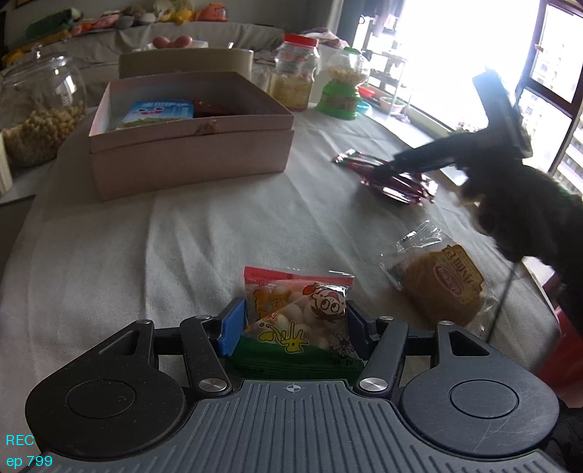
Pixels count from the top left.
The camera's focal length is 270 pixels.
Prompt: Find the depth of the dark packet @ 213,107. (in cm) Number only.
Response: 33.3

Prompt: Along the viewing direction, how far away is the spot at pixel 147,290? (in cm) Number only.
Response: 15.8

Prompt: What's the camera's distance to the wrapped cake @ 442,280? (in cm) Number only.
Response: 16.9

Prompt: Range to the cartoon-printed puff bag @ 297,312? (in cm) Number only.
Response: 13.2

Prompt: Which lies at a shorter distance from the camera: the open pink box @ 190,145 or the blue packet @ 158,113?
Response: open pink box

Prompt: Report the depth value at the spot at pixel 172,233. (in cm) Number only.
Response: 19.7

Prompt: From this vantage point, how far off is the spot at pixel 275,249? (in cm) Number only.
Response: 21.0

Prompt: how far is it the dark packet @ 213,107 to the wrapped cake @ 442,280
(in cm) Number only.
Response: 34.2

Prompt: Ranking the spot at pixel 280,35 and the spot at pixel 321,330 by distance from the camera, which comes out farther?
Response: spot at pixel 280,35

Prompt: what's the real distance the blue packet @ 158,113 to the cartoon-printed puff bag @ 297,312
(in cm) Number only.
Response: 28.2

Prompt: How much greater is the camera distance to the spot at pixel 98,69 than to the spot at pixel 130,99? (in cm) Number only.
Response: 83.5

